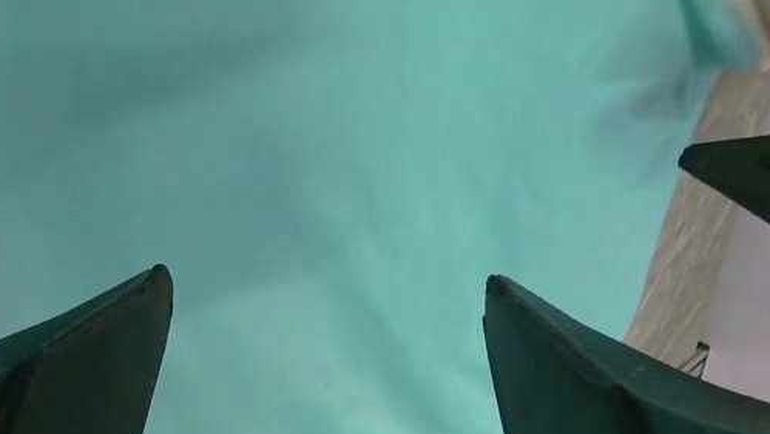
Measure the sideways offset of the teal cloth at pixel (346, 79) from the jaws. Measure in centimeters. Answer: right 0.3 cm
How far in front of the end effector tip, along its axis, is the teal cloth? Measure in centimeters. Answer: 12.8 cm
